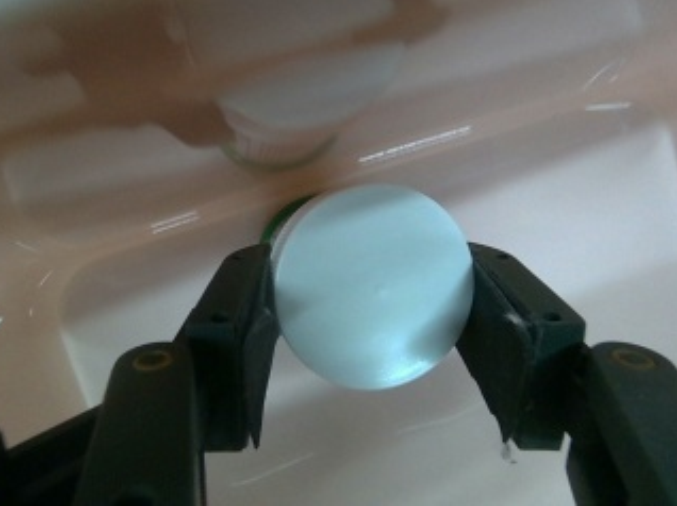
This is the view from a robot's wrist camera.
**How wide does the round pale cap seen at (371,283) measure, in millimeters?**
about 38 millimeters

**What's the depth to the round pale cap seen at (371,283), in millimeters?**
about 86 millimeters

